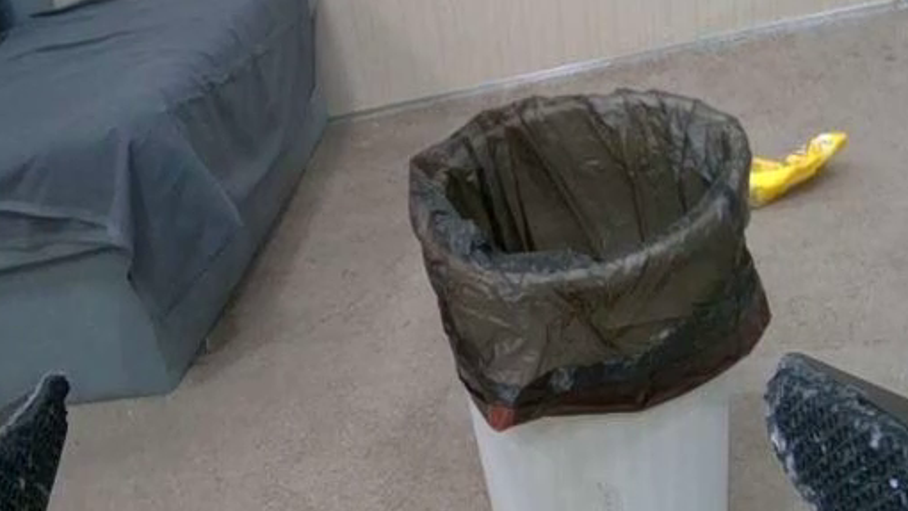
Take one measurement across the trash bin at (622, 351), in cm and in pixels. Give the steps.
Physical size ≈ 21.2 cm
Edge pixels: (458, 371), (759, 335)
Size in the image = √((759 − 458)² + (371 − 335)²) = 303 px
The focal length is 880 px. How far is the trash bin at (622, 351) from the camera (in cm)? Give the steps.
Depth = focal length × physical size ÷ size in the image = 880 × 21.2 ÷ 303 = 61.6 cm
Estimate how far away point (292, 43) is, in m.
1.46
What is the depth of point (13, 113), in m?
1.14
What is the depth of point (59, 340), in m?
1.18
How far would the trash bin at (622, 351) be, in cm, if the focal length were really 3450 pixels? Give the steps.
Depth = focal length × physical size ÷ size in the image = 3450 × 21.2 ÷ 303 = 241.4 cm
